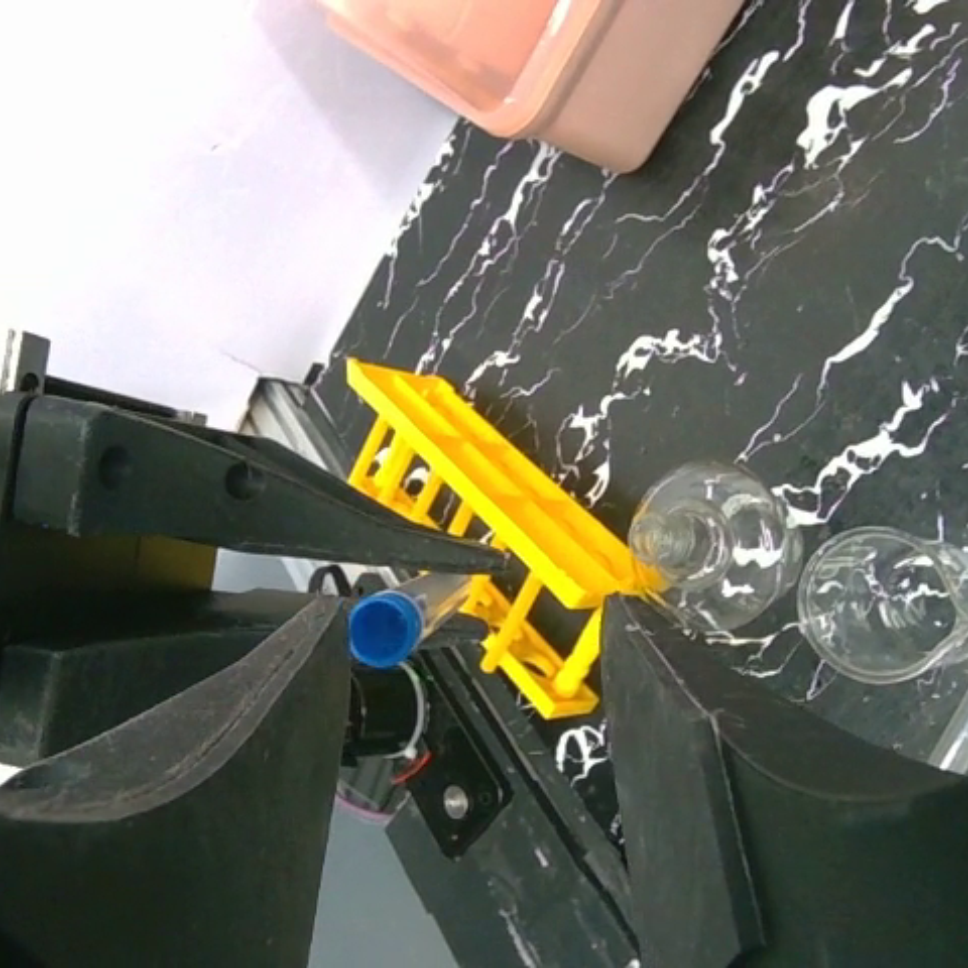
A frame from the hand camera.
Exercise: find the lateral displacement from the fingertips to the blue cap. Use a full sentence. The lateral shift required before the jaws line up with the blue cap is 12 mm left.
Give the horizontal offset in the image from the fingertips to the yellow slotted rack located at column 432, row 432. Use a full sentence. The TCP must translate sideways to align with the yellow slotted rack, by 22 mm left.
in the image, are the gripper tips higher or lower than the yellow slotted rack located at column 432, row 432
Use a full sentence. In the image, the gripper tips appear lower than the yellow slotted rack located at column 432, row 432.
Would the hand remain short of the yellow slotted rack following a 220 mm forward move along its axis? Yes.
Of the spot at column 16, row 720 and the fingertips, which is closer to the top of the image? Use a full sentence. The fingertips are closer to the top edge than the spot at column 16, row 720.
